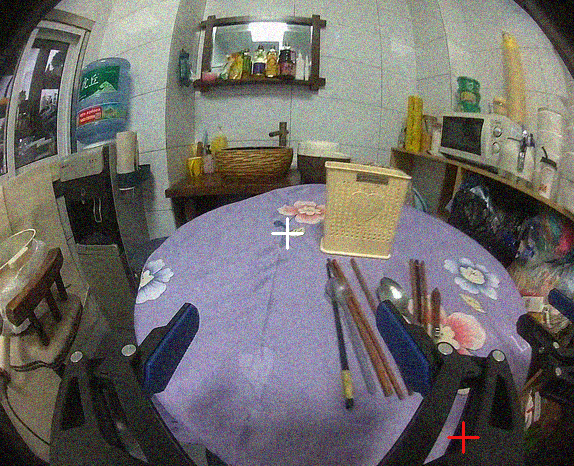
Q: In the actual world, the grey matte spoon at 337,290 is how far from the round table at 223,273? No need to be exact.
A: about 7 inches
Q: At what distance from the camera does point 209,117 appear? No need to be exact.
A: about 44 inches
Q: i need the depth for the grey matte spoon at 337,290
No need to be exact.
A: about 11 inches
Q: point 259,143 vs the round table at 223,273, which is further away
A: point 259,143
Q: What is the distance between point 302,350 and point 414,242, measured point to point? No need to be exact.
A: about 14 inches
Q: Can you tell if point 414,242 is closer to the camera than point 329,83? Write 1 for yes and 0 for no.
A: 1
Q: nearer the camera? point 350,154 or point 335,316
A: point 335,316
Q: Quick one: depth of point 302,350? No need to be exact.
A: about 8 inches
